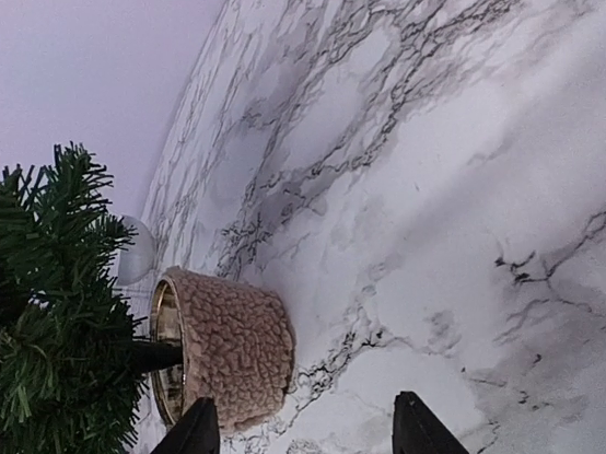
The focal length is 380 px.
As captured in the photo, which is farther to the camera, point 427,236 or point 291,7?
point 291,7

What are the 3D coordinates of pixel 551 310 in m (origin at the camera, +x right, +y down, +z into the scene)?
(0.077, 0.026, 0.098)

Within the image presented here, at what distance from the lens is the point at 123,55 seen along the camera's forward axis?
0.487 m

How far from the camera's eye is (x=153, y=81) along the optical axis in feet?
1.783

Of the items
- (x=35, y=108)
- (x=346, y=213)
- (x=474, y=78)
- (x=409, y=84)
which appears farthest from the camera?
(x=35, y=108)

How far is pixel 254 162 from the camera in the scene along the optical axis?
294 mm

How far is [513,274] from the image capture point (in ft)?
0.364

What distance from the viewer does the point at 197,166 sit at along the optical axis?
0.434 metres

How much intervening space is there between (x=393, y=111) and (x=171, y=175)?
1.522ft

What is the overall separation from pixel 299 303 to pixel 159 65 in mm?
478

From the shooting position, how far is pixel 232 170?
333 mm

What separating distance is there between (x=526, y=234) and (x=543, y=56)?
63mm

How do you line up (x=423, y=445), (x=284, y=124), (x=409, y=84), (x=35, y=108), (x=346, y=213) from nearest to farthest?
(x=423, y=445) < (x=409, y=84) < (x=346, y=213) < (x=284, y=124) < (x=35, y=108)

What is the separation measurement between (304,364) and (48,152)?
0.655m

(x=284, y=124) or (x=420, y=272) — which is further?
(x=284, y=124)

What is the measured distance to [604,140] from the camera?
8.6 cm

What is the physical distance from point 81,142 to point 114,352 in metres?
0.580

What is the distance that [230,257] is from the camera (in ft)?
1.027

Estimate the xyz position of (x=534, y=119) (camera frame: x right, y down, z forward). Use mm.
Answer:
(79, -36, 108)

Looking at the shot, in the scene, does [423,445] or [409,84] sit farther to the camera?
[409,84]

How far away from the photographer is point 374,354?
161 millimetres

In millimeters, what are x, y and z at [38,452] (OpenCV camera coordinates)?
(-119, 102, 120)

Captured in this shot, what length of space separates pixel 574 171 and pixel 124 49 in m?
0.578
